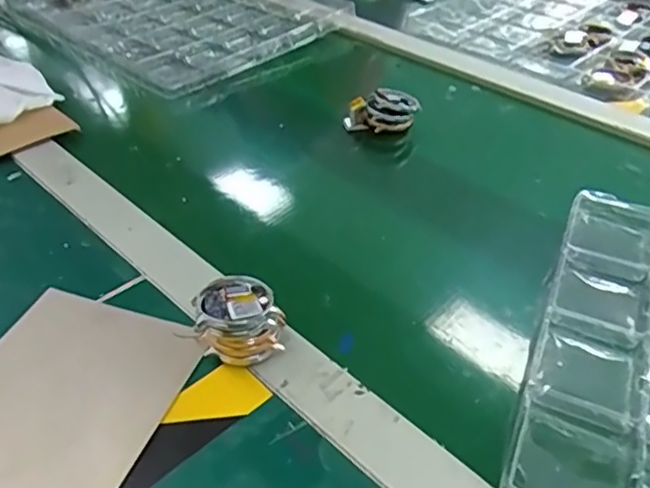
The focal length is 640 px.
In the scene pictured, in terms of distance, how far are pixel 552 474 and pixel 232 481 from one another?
0.167 meters

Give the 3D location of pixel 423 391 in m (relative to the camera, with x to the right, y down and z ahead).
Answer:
(0.061, 0.091, 0.396)

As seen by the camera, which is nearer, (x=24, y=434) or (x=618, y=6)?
(x=24, y=434)

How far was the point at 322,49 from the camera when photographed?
2.732ft

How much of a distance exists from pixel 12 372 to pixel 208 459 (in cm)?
13.9

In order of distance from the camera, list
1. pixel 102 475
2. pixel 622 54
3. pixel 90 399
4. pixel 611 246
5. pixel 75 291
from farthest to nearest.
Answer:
pixel 622 54, pixel 611 246, pixel 75 291, pixel 90 399, pixel 102 475

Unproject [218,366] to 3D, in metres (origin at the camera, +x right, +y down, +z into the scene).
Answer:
(-0.065, 0.075, 0.389)

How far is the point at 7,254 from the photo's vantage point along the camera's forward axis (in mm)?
480

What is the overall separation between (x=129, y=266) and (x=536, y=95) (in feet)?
1.559

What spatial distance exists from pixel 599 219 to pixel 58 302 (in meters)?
0.410

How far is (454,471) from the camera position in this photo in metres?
0.336

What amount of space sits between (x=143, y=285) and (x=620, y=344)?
12.72 inches

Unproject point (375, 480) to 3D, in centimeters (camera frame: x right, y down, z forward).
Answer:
(2.7, 12.5, 33.7)

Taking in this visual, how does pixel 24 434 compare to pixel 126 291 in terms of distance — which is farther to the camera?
pixel 126 291

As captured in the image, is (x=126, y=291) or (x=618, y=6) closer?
(x=126, y=291)

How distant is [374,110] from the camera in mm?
615

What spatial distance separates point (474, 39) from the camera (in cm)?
79.5

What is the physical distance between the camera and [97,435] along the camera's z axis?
35.0 centimetres

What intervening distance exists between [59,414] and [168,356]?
0.224ft

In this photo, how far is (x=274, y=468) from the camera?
1.112 feet

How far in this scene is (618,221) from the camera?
1.666ft

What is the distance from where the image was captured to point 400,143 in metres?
0.642

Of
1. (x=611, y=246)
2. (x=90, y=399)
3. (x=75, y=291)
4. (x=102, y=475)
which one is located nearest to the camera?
(x=102, y=475)
